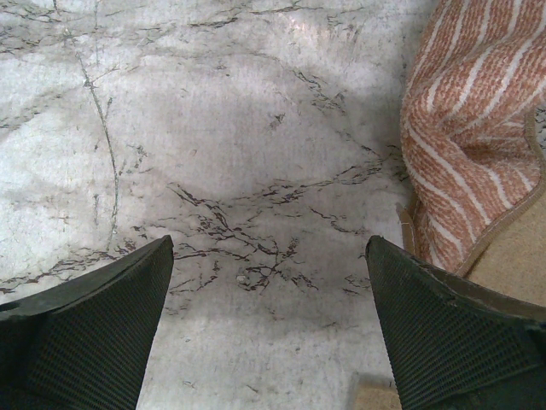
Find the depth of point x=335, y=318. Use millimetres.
Around 176 mm.
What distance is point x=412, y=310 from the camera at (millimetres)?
Around 101 mm.
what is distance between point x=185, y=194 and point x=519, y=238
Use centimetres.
Around 18 cm.
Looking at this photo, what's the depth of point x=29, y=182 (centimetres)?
Around 19 cm.
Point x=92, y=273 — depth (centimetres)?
Around 10 cm.
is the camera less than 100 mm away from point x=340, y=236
No.
